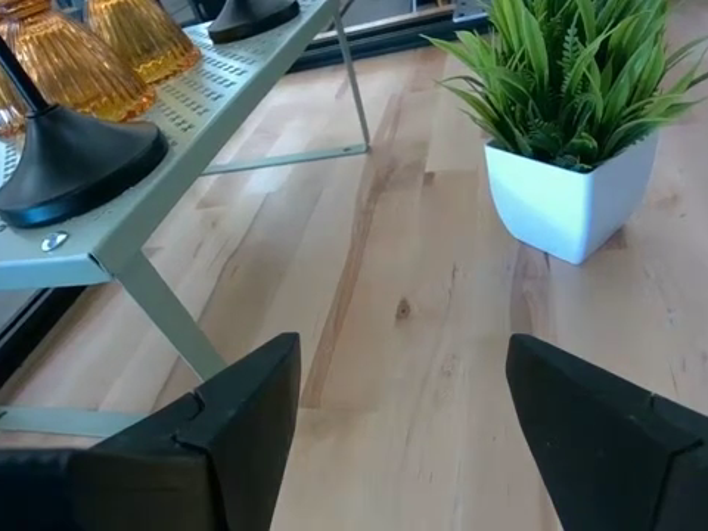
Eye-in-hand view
<question>what is distance of the black stemmed holder near [87, 155] to the camera
Reply in plain English.</question>
<answer>Its depth is about 0.174 m.</answer>
<question>Based on this wrist cam shot, is the black stemmed holder near [87, 155] left of where the TCP is now?</question>
<answer>Yes.</answer>
